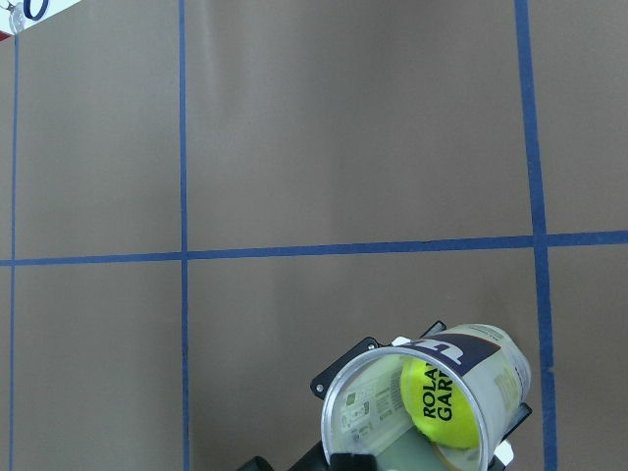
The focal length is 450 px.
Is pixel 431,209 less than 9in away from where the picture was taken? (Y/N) N
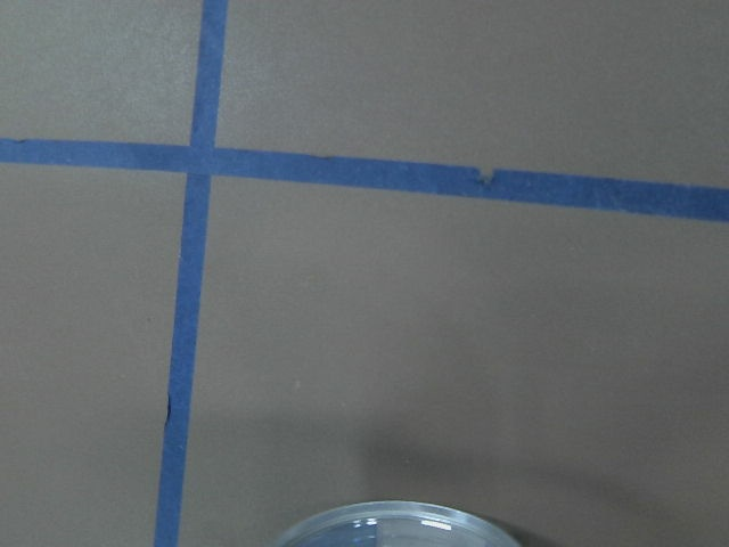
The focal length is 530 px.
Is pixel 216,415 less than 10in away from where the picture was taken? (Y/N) Y
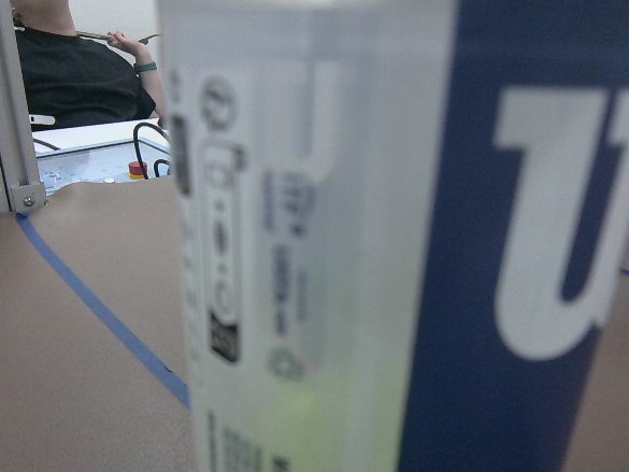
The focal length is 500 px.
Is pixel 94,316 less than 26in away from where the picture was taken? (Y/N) Y
